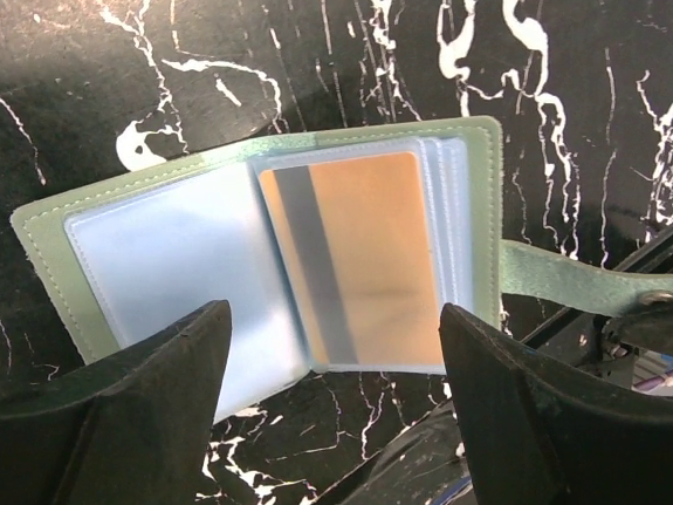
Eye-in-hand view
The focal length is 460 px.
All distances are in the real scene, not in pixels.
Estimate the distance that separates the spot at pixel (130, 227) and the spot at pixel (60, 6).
about 6.4cm
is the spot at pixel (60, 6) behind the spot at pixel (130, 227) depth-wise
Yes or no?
no
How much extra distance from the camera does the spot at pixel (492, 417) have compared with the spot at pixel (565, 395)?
about 2.3cm
